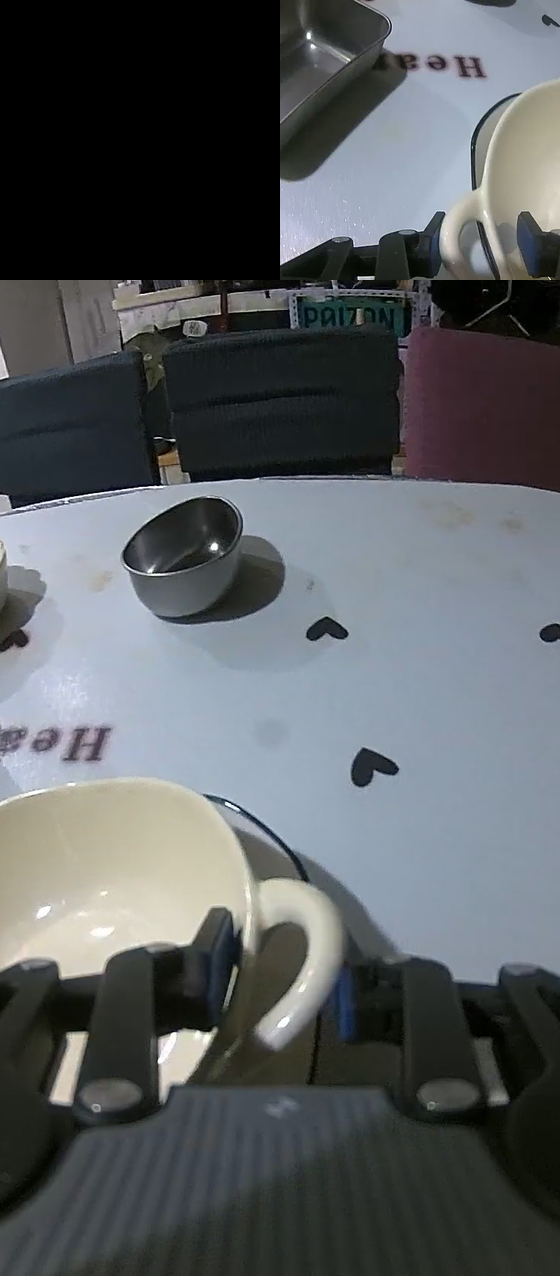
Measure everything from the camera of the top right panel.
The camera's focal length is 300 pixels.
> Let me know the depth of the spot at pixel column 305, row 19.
Approx. 9.1 inches.
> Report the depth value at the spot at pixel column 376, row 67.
Approx. 9.3 inches.
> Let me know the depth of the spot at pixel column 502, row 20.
Approx. 12.3 inches.
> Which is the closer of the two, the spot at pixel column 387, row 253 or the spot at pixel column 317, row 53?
The spot at pixel column 387, row 253.
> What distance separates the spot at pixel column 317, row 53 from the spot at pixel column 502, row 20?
Approx. 7.9 inches.
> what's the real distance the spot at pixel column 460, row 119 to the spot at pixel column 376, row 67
Approx. 3.1 inches.
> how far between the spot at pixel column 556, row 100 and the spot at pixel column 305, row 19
Approx. 8.1 inches.
